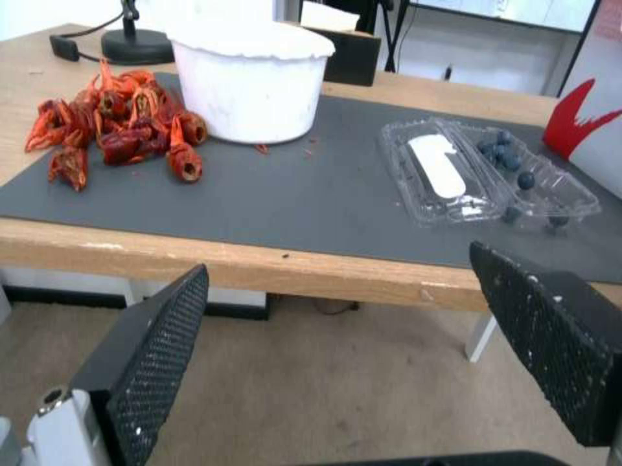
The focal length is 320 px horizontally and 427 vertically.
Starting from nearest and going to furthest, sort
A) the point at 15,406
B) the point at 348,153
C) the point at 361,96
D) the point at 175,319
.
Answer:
1. the point at 175,319
2. the point at 348,153
3. the point at 361,96
4. the point at 15,406

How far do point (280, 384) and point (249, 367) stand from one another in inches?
4.57

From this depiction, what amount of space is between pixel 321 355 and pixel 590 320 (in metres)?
1.122

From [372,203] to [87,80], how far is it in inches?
19.83

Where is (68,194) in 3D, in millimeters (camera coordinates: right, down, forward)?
(-227, -31, 296)

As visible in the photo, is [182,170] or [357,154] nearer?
[182,170]

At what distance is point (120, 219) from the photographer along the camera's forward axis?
0.919 ft

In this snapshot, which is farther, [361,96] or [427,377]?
[427,377]

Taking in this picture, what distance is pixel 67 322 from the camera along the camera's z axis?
3.768 feet

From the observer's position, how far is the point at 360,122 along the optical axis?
0.539m

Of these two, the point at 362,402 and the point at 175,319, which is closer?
the point at 175,319

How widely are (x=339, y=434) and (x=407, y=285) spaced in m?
0.818

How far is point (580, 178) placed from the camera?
486mm

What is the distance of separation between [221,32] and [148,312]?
0.505 metres

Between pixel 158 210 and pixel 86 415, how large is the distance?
25.3cm

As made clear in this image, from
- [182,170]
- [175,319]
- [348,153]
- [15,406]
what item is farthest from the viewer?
[15,406]

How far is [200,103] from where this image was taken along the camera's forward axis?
15.51 inches

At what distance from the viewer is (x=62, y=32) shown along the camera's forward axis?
2.347 ft

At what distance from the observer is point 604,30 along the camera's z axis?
471 mm

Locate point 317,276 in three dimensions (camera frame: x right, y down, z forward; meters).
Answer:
(0.005, 0.024, 0.264)

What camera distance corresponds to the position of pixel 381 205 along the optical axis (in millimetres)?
350

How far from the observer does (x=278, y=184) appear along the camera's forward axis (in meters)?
0.354

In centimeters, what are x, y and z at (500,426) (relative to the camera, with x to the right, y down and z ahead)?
(64.9, 48.3, 108.3)
